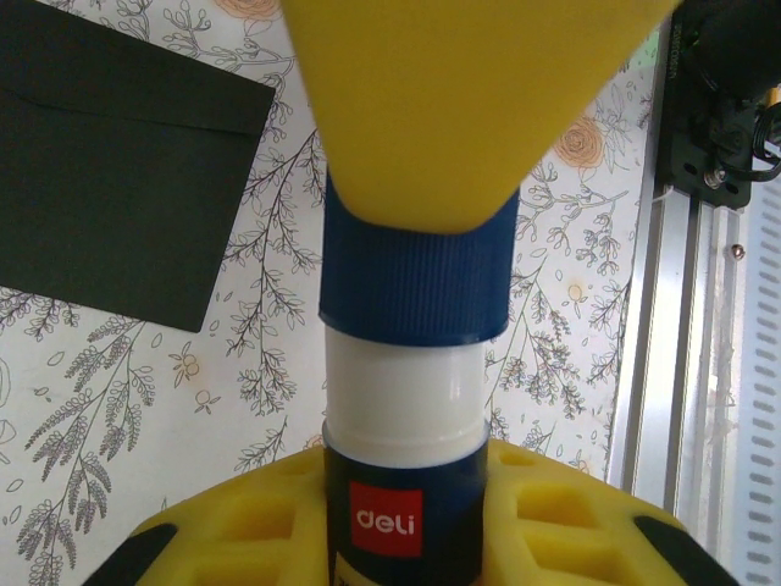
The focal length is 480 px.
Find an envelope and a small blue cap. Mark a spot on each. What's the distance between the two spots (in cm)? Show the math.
Envelope: at (128, 139), depth ≈ 20.9 cm
Small blue cap: at (403, 287), depth ≈ 5.7 cm
Gap in the image plane ≈ 13.7 cm
Depth gap = 20.9 - 5.7 = 15.2 cm
Straight-line distance = √(gap in the image plane² + depth gap²) = √(13.7² + 15.2²) = 20.5 cm
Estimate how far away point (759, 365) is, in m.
0.300
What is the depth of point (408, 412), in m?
0.060
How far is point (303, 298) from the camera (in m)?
0.221
